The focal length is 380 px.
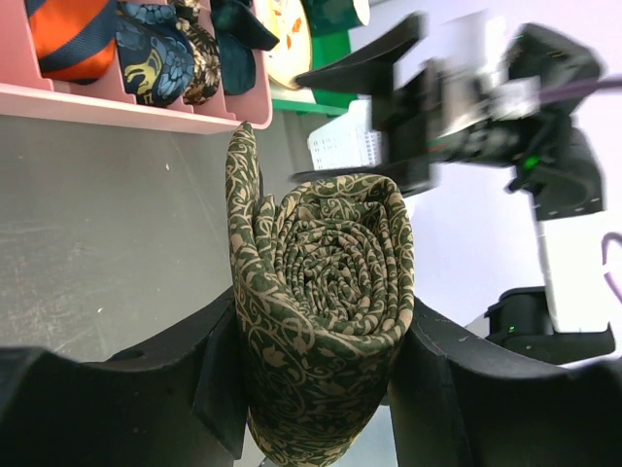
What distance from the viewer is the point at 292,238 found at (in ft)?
0.382

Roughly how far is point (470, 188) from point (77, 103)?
2.640 feet

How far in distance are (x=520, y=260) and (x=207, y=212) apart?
70.8cm

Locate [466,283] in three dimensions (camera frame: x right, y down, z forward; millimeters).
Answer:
(363, 119, 909)

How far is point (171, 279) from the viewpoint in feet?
1.303

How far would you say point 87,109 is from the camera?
26.8 centimetres

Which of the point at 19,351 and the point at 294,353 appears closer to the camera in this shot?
the point at 19,351

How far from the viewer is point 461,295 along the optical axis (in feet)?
3.022

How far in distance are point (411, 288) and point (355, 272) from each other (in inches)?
0.76

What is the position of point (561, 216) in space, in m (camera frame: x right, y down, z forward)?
(0.239, -0.017, 0.366)

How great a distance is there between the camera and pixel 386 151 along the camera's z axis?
349mm

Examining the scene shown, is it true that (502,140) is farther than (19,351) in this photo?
Yes

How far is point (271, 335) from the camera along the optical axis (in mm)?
86

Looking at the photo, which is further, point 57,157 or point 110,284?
point 110,284

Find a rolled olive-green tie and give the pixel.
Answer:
(326, 311)

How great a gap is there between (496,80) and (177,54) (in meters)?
0.253

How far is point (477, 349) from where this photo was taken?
0.077m

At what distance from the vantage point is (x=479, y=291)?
0.897m
